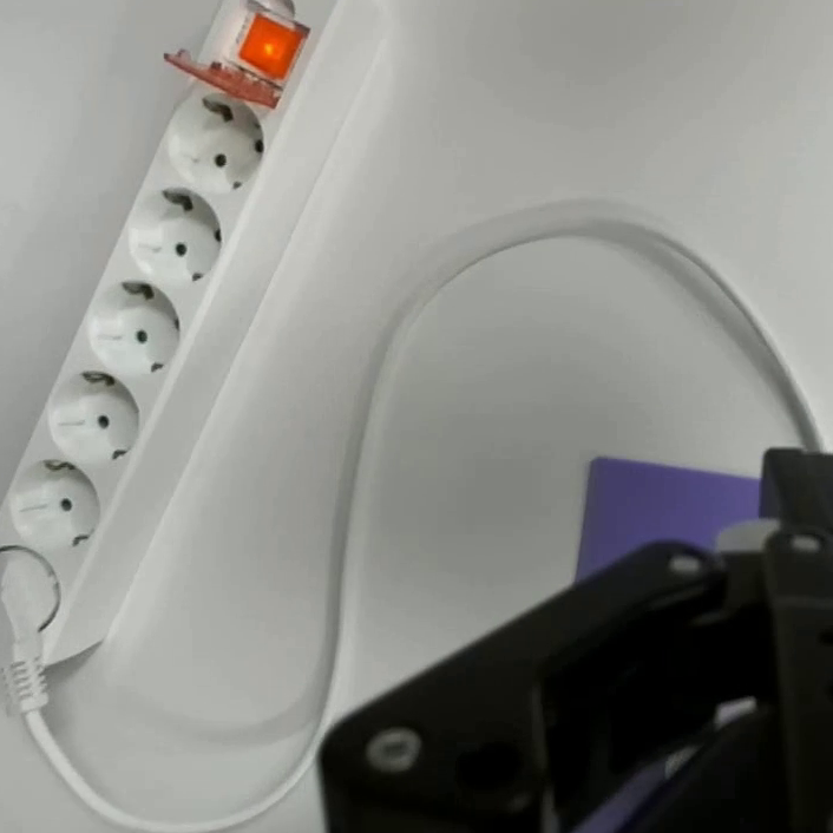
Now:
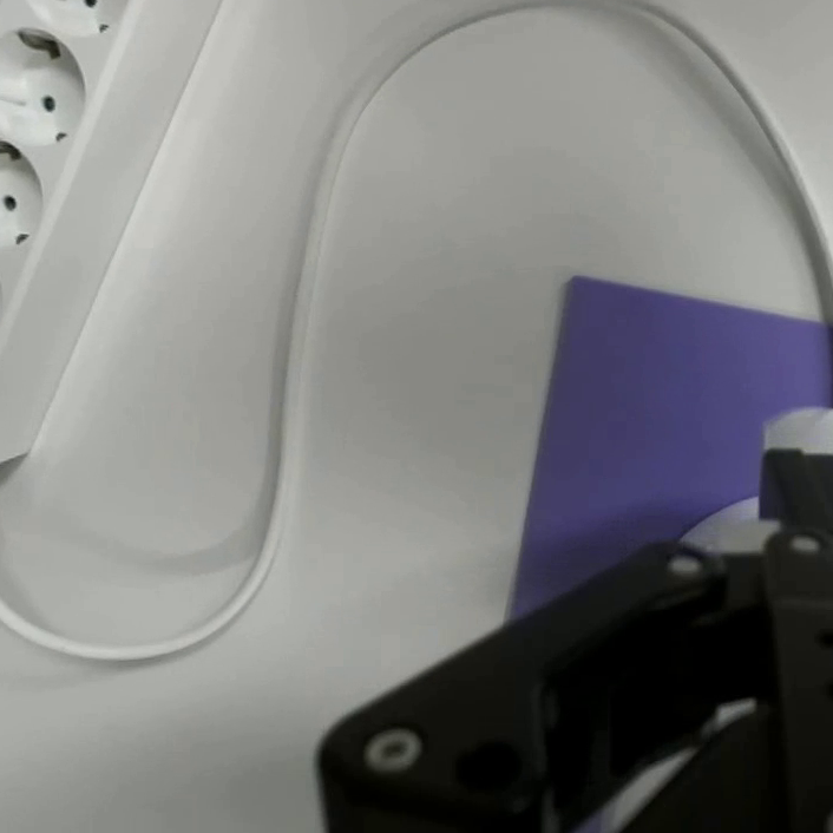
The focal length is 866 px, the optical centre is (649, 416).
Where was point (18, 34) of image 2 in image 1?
[122, 285]
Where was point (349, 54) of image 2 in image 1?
[398, 281]
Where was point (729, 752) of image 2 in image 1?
on the gripper
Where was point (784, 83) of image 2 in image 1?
[767, 289]
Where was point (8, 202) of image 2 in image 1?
[102, 421]
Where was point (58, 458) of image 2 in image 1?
[132, 644]
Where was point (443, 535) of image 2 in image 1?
hidden
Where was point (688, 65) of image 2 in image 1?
[686, 278]
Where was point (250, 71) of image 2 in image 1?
[312, 298]
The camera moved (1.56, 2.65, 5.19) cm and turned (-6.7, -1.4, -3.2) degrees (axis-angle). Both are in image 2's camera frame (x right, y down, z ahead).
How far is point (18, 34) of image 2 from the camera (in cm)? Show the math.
Same point in image 1: (122, 285)
Lens distortion: small
With the camera's turn undone = (122, 285) rotated by (6.7, 1.4, 3.2) degrees = (148, 152)
Parallax in x = 148 - 18 = 130 px
Pixels from centre = 148 - 649 = -501 px
Depth = (focal length · move right - pixels from centre · move ahead) / parallax = (866 · 1.56 - (-501) · 5.19) / 130 = (1350.96 - (-2600.19)) / 130 = 3951.15 / 130 = 30.4 cm
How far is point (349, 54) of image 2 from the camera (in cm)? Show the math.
Same point in image 1: (398, 281)
Lens distortion: small
With the camera's turn undone = (398, 281) rotated by (6.7, 1.4, 3.2) degrees = (425, 163)
Parallax in y = 163 - 54 = 109 px
Pixels from centre = 163 - 416 = -253 px
Depth = (focal length · move down - pixels from centre · move ahead) / parallax = (866 · 2.65 - (-253) · 5.19) / 109 = (2294.9 - (-1313.07)) / 109 = 3607.97 / 109 = 33.1 cm
